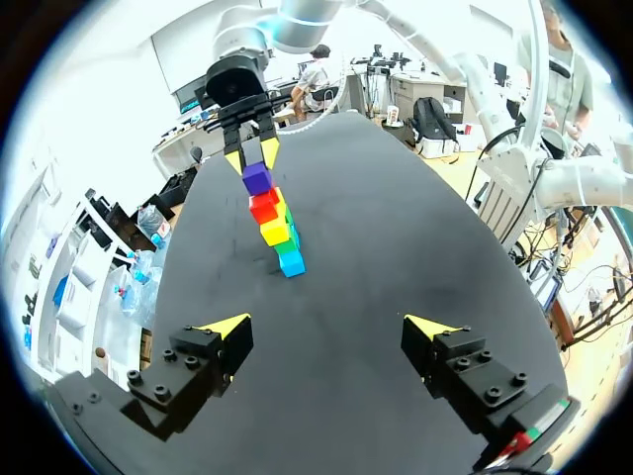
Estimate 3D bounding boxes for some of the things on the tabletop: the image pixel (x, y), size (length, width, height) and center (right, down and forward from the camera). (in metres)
- blue cube: [292, 264]; [0.034, 0.023, 0.034]; [-0.035, 0.043, 0.312] m

